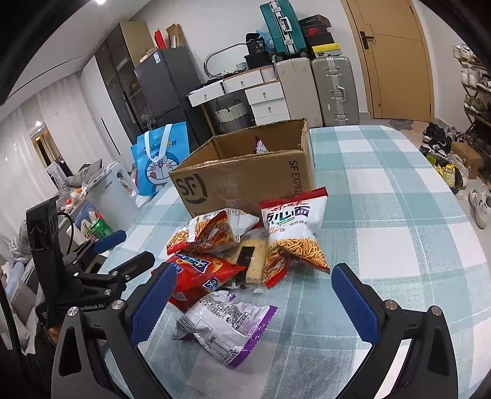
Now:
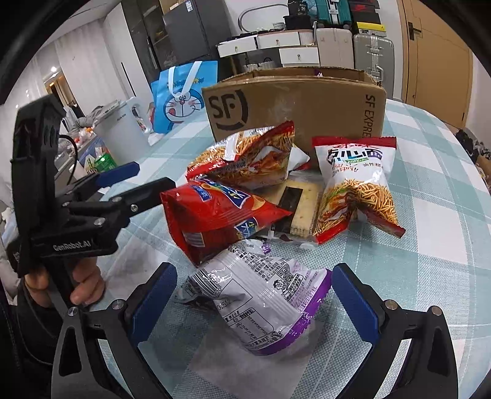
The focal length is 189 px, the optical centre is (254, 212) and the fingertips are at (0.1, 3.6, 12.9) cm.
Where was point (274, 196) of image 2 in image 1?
[233, 256]
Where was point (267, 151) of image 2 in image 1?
[215, 231]
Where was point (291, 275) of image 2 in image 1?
[240, 312]
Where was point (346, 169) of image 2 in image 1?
[276, 231]
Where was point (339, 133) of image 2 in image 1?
[277, 195]
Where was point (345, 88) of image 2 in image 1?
[272, 160]
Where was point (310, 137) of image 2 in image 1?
[256, 201]
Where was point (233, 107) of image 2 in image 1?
[195, 186]
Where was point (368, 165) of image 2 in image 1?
[294, 223]
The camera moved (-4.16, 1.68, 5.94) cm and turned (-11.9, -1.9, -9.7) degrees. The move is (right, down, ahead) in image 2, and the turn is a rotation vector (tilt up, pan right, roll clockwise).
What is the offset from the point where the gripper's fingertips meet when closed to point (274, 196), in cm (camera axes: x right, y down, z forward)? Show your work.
Same point in image 1: (233, 256)
Lens distortion: small
Without the rotation = (233, 256) rotated by (11.9, 1.9, 9.7) degrees = (236, 213)
Disparity in x = 236 - 274 = -38 px
Pixels from centre = 236 - 254 = -18 px
Depth = (focal length * move right - pixels from centre * move ahead) / disparity = (189 * (-4.16) - (-18) * 5.94) / (-38) = (-786.24 - (-106.92)) / (-38) = -679.32 / (-38) = 17.9 cm
Right of the camera = (x - centre x) * depth / focal length = (274 - 254) * 17.9 / 189 = 1.9 cm
Down from the camera = (y - centre y) * depth / focal length = (196 - 212) * 17.9 / 189 = -1.5 cm
From the fingertips = (right, down, depth) - fingertips = (1.9, -1.5, 17.9) - (0.1, 3.6, 12.9) = (1.8, -5.1, 5.0) cm
Would the fingertips close on that exact spot? no
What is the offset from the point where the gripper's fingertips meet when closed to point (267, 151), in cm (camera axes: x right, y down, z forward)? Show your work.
Same point in image 1: (215, 231)
Lens distortion: small
Without the rotation = (215, 231) rotated by (11.9, 1.9, 9.7) degrees = (222, 185)
Disparity in x = 222 - 267 = -45 px
Pixels from centre = 222 - 254 = -32 px
Depth = (focal length * move right - pixels from centre * move ahead) / disparity = (189 * (-4.16) - (-32) * 5.94) / (-45) = (-786.24 - (-190.08)) / (-45) = -596.16 / (-45) = 13.2 cm
Right of the camera: about 1.0 cm
Down from the camera: about -4.4 cm
From the fingertips = (right, down, depth) - fingertips = (1.0, -4.4, 13.2) - (0.1, 3.6, 12.9) = (0.9, -8.0, 0.3) cm
Would the fingertips close on that exact spot? no
